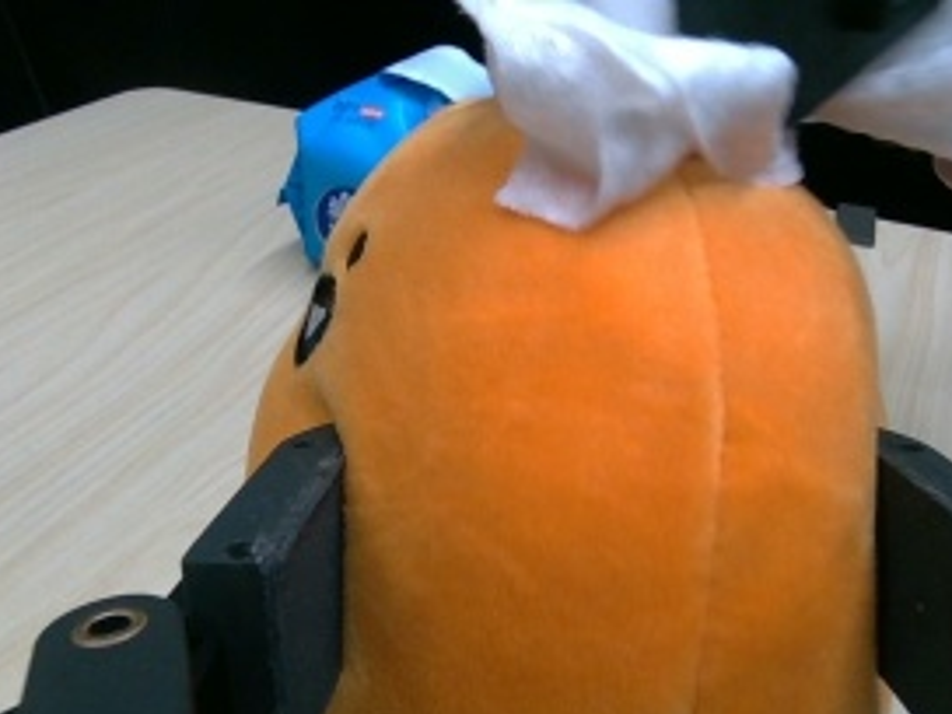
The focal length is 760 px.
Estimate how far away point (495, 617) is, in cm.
7.4
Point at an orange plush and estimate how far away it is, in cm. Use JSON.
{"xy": [593, 390], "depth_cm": 7.3}
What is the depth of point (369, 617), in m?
0.080
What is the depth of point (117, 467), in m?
0.250
